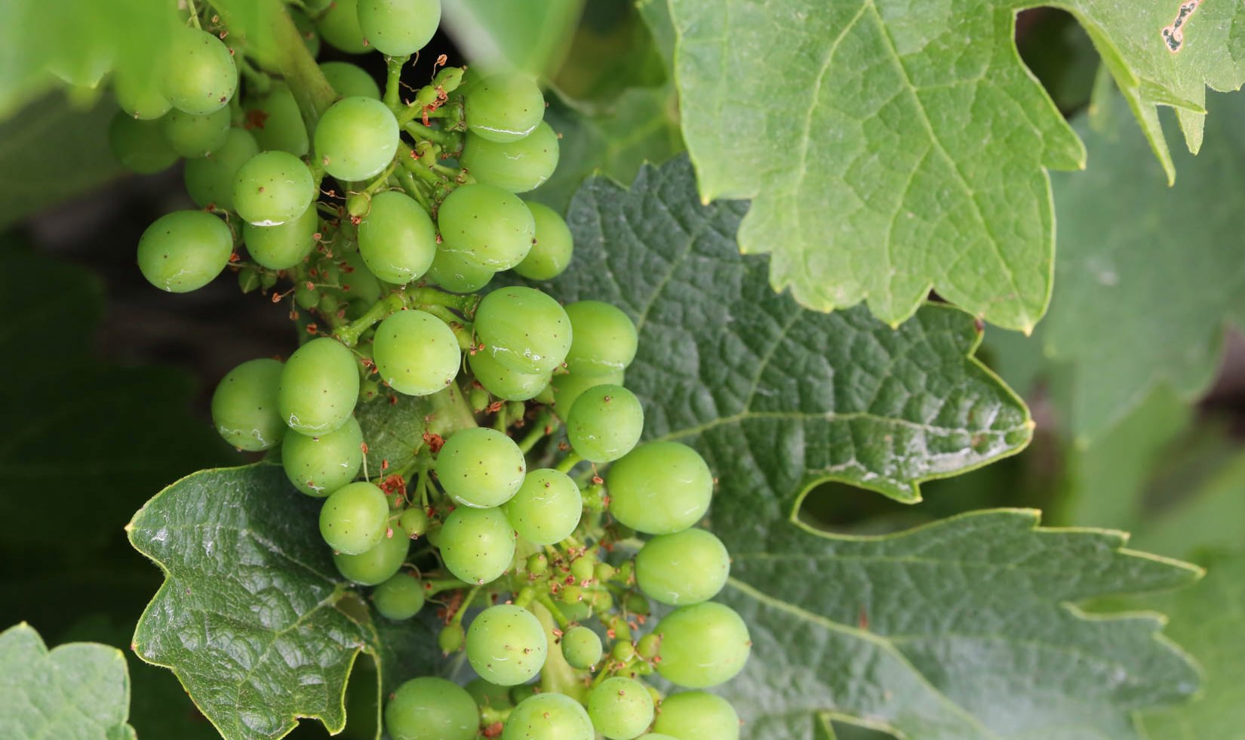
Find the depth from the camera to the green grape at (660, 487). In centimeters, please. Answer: 19.4 centimeters
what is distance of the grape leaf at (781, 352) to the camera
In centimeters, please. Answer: 22.2 centimeters
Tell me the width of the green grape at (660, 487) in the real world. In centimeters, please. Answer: 1.2 centimeters
